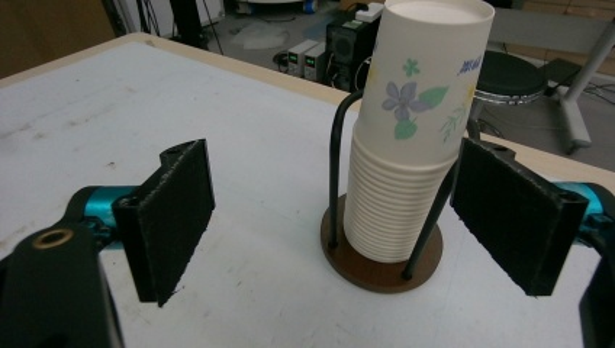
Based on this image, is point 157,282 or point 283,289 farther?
point 283,289

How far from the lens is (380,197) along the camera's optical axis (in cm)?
21.0

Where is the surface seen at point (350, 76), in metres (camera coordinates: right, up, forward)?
(0.227, 0.514, 1.661)

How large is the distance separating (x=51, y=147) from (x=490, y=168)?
471mm

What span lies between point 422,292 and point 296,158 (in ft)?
0.634

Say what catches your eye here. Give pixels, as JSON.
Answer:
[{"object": "black wire holder", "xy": [385, 264]}]

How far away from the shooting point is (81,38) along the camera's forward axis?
1.675 m

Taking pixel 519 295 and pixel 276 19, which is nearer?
pixel 519 295

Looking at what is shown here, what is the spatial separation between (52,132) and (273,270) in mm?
358

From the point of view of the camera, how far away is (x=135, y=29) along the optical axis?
1.850 metres

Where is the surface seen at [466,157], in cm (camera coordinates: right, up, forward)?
(5.2, 0.5, 10.3)

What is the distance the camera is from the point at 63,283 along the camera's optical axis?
5.1cm

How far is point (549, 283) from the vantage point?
2.92 inches

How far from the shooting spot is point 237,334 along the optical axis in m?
0.228

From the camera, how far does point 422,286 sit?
256 millimetres

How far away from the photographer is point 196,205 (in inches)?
3.60

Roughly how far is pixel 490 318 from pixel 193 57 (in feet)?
2.045

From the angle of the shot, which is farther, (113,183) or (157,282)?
(113,183)
